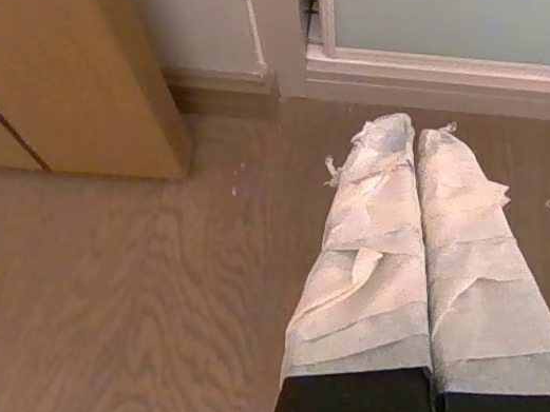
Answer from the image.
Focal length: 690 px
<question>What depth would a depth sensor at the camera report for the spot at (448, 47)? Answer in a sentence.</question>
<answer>The distance from the camera to the spot at (448, 47) is 71.0 cm.</answer>
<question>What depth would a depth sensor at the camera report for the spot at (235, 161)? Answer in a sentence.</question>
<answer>The distance from the camera to the spot at (235, 161) is 77.6 cm.</answer>
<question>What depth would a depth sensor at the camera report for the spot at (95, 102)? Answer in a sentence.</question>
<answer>The distance from the camera to the spot at (95, 102) is 60.6 cm.</answer>
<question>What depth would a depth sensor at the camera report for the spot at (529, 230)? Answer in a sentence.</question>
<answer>The distance from the camera to the spot at (529, 230) is 71.5 cm.</answer>
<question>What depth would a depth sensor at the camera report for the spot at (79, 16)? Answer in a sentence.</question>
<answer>The distance from the camera to the spot at (79, 16) is 49.0 cm.</answer>
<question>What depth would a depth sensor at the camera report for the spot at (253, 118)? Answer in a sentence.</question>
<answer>The distance from the camera to the spot at (253, 118) is 79.5 cm.</answer>
